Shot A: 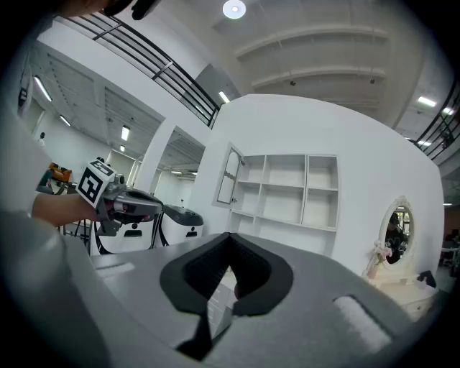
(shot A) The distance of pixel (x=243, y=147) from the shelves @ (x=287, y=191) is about 91 cm.
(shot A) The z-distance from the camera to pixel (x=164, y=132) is 147 cm.
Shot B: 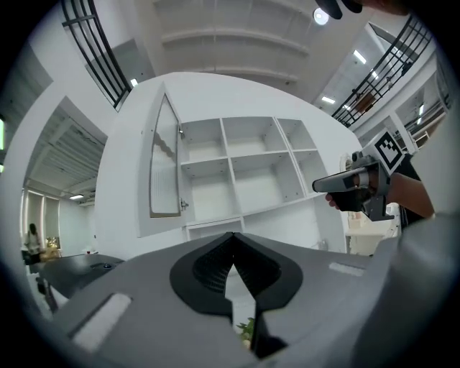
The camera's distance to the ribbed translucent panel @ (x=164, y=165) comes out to 38 cm.
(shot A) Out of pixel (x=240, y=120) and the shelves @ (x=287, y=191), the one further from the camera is pixel (x=240, y=120).
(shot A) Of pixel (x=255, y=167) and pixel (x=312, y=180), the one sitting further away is pixel (x=255, y=167).
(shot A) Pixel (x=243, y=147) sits 158 cm from the camera.
